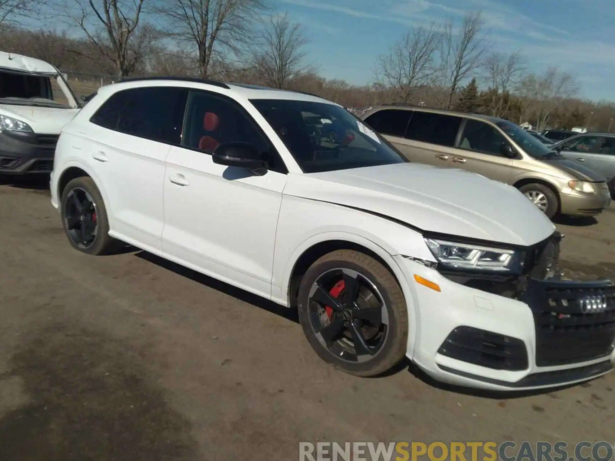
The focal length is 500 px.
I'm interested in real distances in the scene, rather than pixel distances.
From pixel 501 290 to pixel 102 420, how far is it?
2.31m

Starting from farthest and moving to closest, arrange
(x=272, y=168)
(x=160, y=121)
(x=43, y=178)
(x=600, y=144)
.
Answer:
(x=600, y=144) > (x=43, y=178) > (x=160, y=121) > (x=272, y=168)

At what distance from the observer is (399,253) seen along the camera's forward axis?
2912mm

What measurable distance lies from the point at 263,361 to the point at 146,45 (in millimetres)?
19503

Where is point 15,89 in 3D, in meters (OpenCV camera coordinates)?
(-4.89, -2.36, 8.38)

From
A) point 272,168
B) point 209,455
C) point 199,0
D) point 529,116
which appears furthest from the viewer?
point 529,116

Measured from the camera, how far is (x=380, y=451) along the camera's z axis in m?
2.68

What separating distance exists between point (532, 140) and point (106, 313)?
821cm

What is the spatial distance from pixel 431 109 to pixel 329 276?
688cm

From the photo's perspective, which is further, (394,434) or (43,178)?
(43,178)

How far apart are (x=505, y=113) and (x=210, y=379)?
46197mm

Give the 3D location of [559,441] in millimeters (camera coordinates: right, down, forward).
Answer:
(1426, 1191, 2859)

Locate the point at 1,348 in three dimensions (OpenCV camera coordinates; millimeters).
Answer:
(-2034, 783, 3366)

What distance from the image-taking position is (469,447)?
2754 millimetres

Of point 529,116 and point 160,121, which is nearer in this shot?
point 160,121

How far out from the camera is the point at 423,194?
3.23m

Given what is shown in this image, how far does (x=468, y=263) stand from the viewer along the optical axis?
2.84 metres

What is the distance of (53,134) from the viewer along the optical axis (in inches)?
297

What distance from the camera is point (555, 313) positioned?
9.32 feet

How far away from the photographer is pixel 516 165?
28.5 feet

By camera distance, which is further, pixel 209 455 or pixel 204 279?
pixel 204 279

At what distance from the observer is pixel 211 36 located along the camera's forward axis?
21.7 m

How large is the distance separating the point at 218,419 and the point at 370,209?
1.50m
